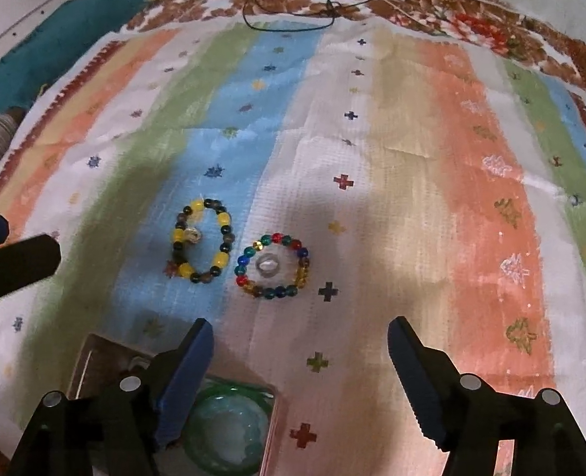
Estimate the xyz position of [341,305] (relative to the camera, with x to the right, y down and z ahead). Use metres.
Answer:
(0.038, 0.053, 0.229)

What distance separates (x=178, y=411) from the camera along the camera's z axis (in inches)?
2.97

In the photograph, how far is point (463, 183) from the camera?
283 millimetres

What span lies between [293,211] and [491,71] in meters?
0.509

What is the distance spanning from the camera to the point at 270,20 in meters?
0.532

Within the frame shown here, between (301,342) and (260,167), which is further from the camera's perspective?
(260,167)

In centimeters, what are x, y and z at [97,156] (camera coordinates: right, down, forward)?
(-27.2, -11.5, 34.1)

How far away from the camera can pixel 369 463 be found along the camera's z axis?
0.163m

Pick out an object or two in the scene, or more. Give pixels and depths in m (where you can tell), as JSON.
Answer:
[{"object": "teal pillow", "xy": [49, 44]}, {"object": "yellow-and-black bead bracelet", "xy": [203, 240]}, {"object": "striped cloth", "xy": [452, 151], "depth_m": 0.307}, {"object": "green bangle", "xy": [229, 433]}, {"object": "black cable", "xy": [292, 15]}, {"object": "multicoloured bead bracelet", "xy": [271, 266]}]

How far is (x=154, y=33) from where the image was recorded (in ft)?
1.857

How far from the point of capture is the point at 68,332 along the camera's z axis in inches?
8.71

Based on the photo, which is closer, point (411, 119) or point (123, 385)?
point (123, 385)

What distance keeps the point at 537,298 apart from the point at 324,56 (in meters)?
0.455

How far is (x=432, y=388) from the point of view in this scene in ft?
0.237

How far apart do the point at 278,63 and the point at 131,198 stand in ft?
1.000

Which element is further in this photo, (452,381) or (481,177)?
(481,177)

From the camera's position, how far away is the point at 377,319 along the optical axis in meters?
0.221

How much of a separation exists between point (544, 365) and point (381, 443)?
17.1 cm
